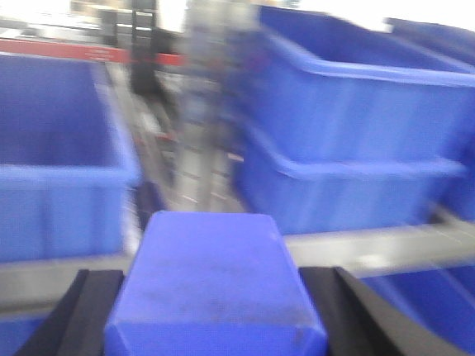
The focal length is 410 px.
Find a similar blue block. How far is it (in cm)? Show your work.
Location: (211, 290)
Opposite edges: (115, 303), (312, 303)
Apparent span = 312 − 115 = 197 px
Physical span ≈ 4.1 cm
Distance = focal length × physical span ÷ apparent span = 410 × 4.1 ÷ 197 = 8.5 cm
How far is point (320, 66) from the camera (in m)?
0.57
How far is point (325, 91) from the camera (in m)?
0.60
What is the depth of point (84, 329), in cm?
9.0
